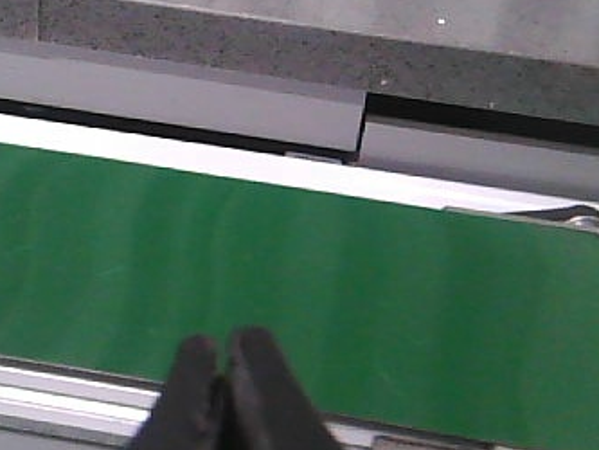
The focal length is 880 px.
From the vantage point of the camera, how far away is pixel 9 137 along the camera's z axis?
1.856ft

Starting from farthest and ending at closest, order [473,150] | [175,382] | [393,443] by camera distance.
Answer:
[473,150] → [393,443] → [175,382]

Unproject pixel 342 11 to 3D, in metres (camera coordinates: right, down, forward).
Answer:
(0.029, -0.144, 0.595)

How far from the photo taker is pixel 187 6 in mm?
561

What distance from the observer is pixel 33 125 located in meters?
0.586

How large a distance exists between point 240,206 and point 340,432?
0.451 feet

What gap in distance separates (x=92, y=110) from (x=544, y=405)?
1.308 feet

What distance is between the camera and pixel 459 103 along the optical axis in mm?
578

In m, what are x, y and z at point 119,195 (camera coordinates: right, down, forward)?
(-0.080, -0.013, 0.388)

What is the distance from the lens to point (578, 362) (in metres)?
0.331

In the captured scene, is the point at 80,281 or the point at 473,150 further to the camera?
the point at 473,150

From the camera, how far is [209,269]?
348 millimetres

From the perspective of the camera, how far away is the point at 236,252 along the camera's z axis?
0.361 m

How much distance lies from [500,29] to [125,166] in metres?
0.309

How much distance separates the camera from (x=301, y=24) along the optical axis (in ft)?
1.839

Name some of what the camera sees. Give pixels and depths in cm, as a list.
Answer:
- conveyor belt (101, 254): 34.5 cm

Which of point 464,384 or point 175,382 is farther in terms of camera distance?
point 464,384

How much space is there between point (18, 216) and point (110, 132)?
24.9 cm
